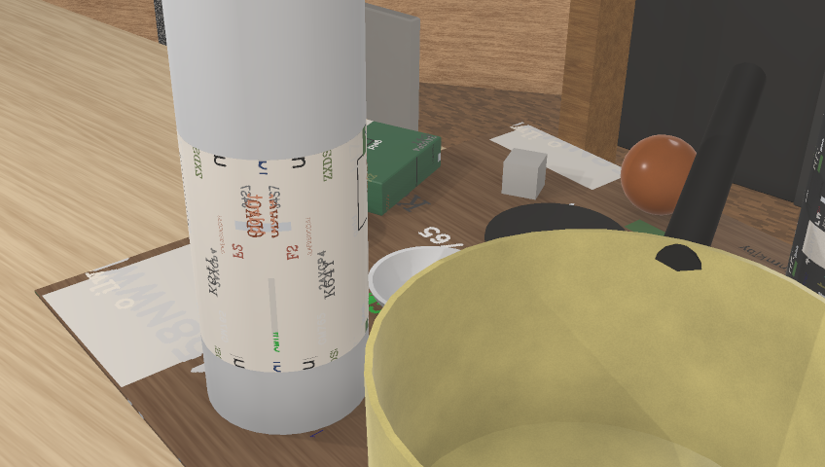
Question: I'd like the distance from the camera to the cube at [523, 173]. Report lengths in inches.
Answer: 28.4 inches.

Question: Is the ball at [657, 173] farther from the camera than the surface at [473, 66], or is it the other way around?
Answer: The surface at [473, 66].

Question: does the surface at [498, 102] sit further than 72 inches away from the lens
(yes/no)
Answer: Yes.

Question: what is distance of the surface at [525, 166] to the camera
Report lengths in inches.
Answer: 28.3 inches.

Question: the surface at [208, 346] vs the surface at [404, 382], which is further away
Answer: The surface at [208, 346].

